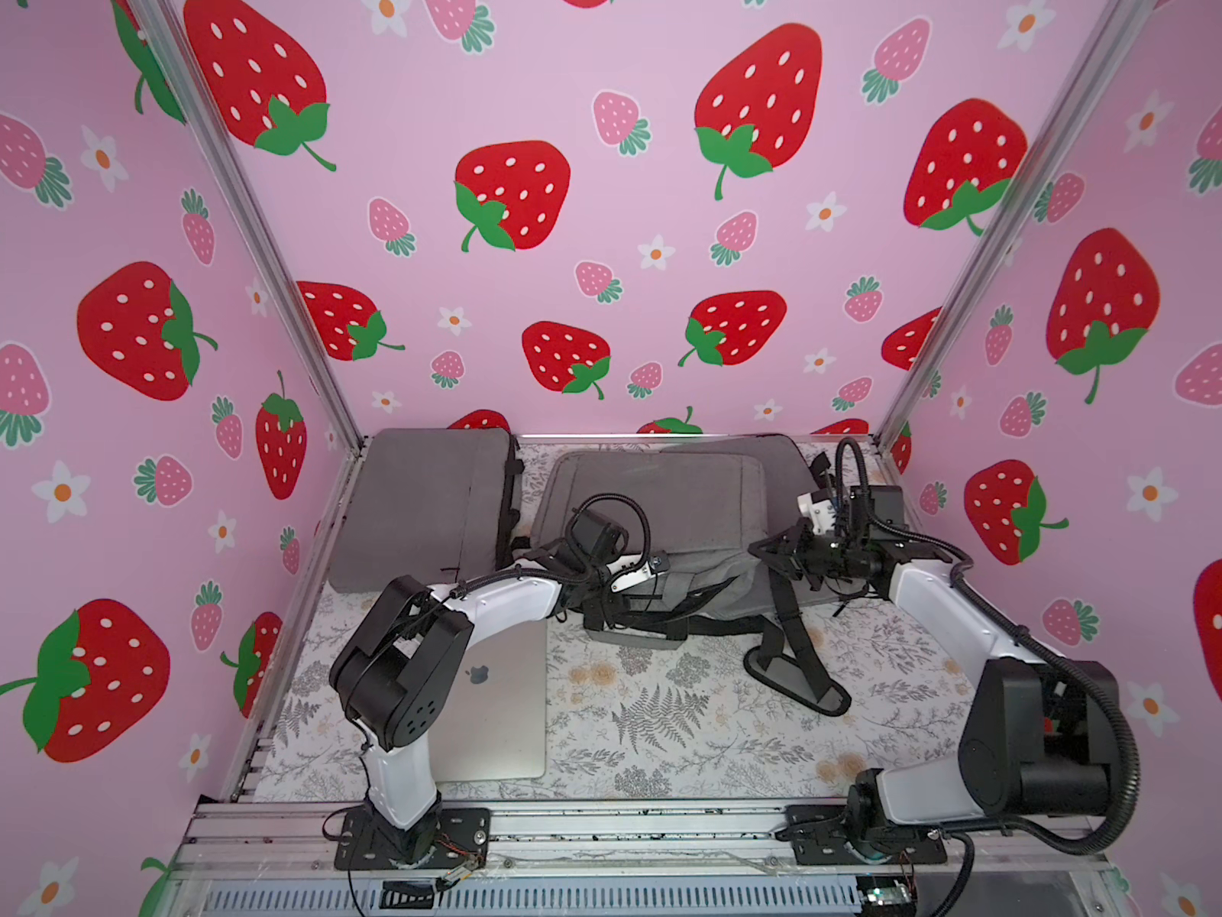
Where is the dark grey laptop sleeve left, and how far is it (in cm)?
(414, 486), 120.1 cm
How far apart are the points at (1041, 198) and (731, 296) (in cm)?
47.1
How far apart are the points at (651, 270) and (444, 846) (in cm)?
94.3
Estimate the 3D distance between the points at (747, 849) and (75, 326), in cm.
101.9
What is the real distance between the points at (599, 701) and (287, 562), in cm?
61.8
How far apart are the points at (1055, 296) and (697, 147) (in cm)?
56.7
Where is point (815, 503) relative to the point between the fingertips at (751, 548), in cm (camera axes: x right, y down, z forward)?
8.9, -7.1, -3.0
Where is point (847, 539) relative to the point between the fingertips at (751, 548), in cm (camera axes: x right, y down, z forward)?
10.1, -2.3, -10.8
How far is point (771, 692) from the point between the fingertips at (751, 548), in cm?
23.2
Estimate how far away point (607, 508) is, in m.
0.786
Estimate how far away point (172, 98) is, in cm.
74.2
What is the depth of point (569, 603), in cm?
70.1
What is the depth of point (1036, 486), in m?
0.847
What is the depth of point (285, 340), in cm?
102.5
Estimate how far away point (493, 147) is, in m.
0.827
